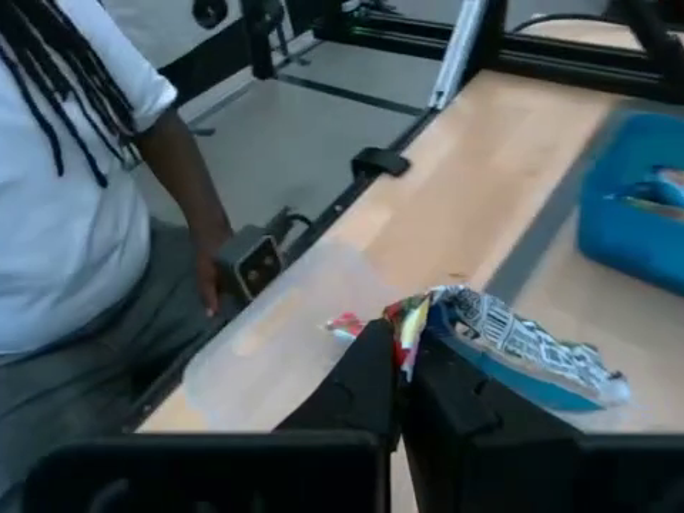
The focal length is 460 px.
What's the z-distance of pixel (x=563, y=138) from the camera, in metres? approximately 0.480 metres
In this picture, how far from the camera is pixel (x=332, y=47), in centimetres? approximately 264.2 centimetres
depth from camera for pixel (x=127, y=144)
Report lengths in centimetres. approximately 58.2 centimetres
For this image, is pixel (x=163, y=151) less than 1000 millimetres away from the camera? yep
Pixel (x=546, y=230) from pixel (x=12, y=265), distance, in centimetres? approximately 54.8 centimetres
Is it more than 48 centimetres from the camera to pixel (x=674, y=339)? nope
